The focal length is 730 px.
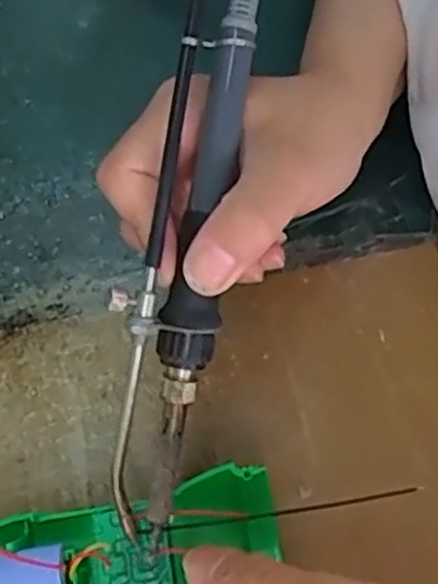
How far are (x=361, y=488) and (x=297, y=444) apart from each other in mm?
29

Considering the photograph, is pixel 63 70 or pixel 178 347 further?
pixel 63 70

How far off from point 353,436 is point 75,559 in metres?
0.118

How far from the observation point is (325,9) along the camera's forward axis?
11.99 inches

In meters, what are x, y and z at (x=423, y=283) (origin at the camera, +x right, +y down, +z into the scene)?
(0.089, -0.004, 0.326)

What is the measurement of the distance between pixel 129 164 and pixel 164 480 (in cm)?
10.7

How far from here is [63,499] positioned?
0.296 m

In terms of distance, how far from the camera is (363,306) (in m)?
0.324

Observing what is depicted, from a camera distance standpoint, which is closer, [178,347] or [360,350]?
[178,347]

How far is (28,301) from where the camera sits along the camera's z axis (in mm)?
327

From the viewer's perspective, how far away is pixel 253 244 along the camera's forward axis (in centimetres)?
23.5

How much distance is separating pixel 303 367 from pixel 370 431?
0.119ft

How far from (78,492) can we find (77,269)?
94mm

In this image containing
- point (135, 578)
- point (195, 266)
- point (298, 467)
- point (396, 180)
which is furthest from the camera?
point (396, 180)

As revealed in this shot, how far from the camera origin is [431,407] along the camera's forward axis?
0.312 metres

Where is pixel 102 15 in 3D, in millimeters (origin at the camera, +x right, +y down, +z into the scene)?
(-62, -147, 375)

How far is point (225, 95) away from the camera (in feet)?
0.798

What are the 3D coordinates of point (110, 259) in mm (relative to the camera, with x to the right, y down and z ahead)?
(-50, -15, 335)

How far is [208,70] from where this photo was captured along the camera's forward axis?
24.1 cm

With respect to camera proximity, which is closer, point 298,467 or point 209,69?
point 209,69

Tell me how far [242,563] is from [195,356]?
64 mm

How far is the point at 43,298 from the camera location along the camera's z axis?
0.327m

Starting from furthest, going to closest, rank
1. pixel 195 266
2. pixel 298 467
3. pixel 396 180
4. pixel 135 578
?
pixel 396 180
pixel 298 467
pixel 135 578
pixel 195 266
